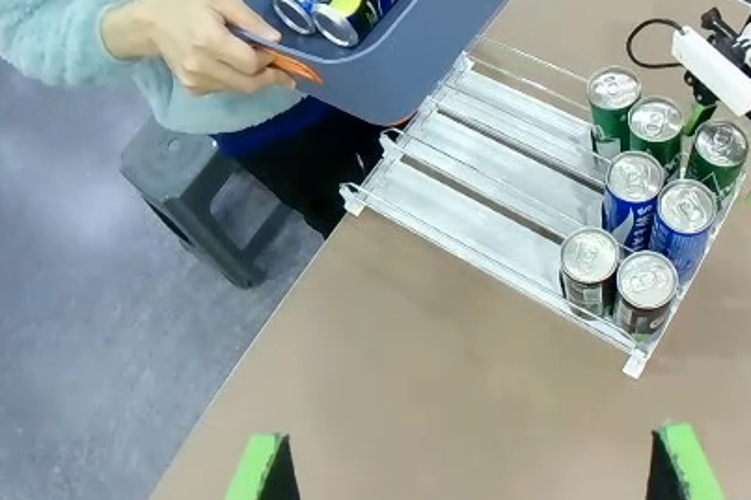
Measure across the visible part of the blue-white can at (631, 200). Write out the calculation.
True span ≈ 4.6 cm
Edges: (604, 194), (655, 206)
Apparent span = √((655 − 604)² + (206 − 194)²) = 52 px
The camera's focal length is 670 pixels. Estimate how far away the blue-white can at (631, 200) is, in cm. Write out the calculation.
Distance = focal length × true span ÷ apparent span = 670 × 4.6 ÷ 52 = 59.3 cm
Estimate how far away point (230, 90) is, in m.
0.53
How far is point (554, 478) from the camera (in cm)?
61.5
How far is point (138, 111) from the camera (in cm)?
213.9
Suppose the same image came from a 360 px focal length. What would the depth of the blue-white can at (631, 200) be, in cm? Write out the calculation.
Distance = focal length × true span ÷ apparent span = 360 × 4.6 ÷ 52 = 31.8 cm
